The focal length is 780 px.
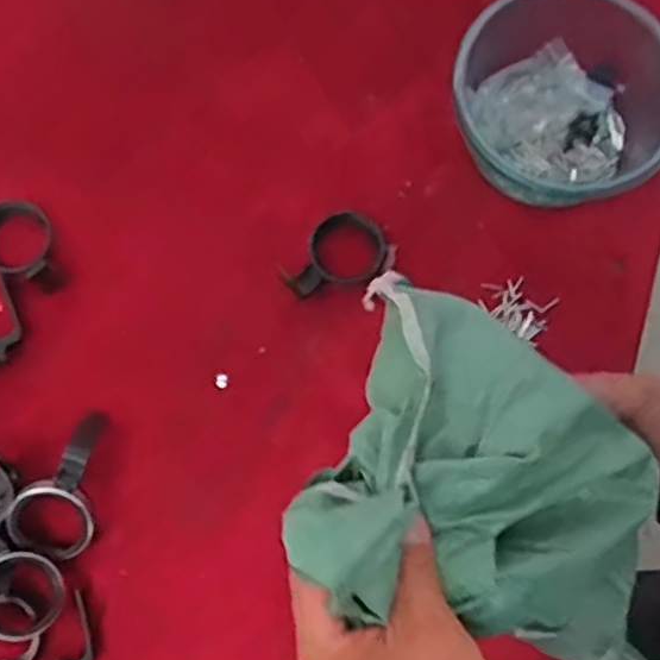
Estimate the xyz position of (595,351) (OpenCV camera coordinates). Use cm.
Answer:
(24.9, 2.1, 72.8)

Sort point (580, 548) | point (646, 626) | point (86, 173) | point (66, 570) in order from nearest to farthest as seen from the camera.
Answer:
point (580, 548) < point (646, 626) < point (66, 570) < point (86, 173)

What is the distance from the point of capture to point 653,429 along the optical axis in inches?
18.41

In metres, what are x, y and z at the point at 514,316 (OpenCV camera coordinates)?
(0.175, -0.011, 0.739)

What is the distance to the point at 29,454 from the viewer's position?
71.7cm

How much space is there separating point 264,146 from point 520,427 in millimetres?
488

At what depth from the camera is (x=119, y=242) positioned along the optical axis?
743 millimetres

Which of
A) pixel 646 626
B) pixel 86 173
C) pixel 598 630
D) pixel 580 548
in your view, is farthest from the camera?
pixel 86 173

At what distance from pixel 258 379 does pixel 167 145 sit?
9.38 inches

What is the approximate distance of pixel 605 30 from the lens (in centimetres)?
72.0

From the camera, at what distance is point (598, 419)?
40.5cm

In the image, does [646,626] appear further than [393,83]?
No

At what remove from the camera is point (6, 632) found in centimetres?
63.1

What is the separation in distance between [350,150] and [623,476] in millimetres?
478

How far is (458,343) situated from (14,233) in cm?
47.4

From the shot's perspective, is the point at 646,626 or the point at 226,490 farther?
the point at 226,490

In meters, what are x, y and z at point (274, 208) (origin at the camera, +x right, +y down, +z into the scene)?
(-0.053, -0.115, 0.769)

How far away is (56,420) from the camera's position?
2.370 ft

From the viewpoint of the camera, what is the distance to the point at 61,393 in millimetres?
724

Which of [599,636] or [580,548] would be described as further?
[599,636]

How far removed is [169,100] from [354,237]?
225mm

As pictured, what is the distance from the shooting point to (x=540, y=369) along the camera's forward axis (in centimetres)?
41.7

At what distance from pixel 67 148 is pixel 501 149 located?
0.41 meters
